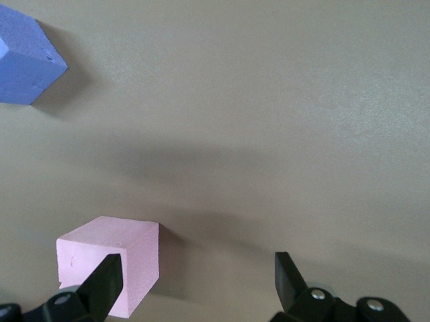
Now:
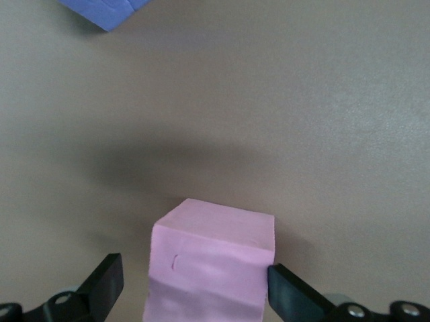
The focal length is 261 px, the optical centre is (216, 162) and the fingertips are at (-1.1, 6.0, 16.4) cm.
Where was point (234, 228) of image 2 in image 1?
[115, 236]
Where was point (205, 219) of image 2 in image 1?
[99, 231]
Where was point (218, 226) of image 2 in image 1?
[104, 235]
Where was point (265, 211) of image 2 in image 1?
[153, 220]
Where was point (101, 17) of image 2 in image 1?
[18, 99]
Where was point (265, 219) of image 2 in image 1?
[149, 226]
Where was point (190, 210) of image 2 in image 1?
[93, 225]
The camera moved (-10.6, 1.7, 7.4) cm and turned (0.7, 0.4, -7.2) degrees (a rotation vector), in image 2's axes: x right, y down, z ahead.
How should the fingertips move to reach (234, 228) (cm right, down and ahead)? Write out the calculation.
Same point in image 1: (115, 236)
Lens distortion: small
Without the rotation = (115, 236) rotated by (-0.7, -0.4, 7.2) degrees = (104, 226)
Disparity in x = 104 − 234 = -130 px
Pixels from centre = 104 − 216 = -112 px
Depth = (focal length × move right − pixels from centre × move ahead) ÷ disparity = (261 × (-10.6) − (-112) × 7.4) ÷ (-130) = (-2766.6 − (-828.8)) ÷ (-130) = -1937.8 ÷ (-130) = 14.9 cm
Right of the camera = (x − centre x) × depth ÷ focal length = (234 − 216) × 14.9 ÷ 261 = 1.0 cm
Down from the camera = (y − centre y) × depth ÷ focal length = (228 − 162) × 14.9 ÷ 261 = 3.8 cm
From the fingertips = (right, down, depth) − fingertips = (1.0, 3.8, 14.9) − (-1.1, 6.0, 16.4) = (2.1, -2.2, -1.5) cm
Is that point where the fingertips would close? no
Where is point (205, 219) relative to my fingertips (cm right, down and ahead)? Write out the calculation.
Same point in image 1: (99, 231)
Lens distortion: small
Without the rotation = (99, 231) rotated by (-0.7, -0.4, 7.2) degrees = (88, 219)
Disparity in x = 88 − 205 = -117 px
Pixels from centre = 88 − 216 = -128 px
Depth = (focal length × move right − pixels from centre × move ahead) ÷ disparity = (261 × (-10.6) − (-128) × 7.4) ÷ (-117) = (-2766.6 − (-947.2)) ÷ (-117) = -1819.4 ÷ (-117) = 15.6 cm
Right of the camera = (x − centre x) × depth ÷ focal length = (205 − 216) × 15.6 ÷ 261 = -0.7 cm
Down from the camera = (y − centre y) × depth ÷ focal length = (219 − 162) × 15.6 ÷ 261 = 3.4 cm
From the fingertips = (right, down, depth) − fingertips = (-0.7, 3.4, 15.6) − (-1.1, 6.0, 16.4) = (0.4, -2.6, -0.8) cm
Is that point where the fingertips would close? no
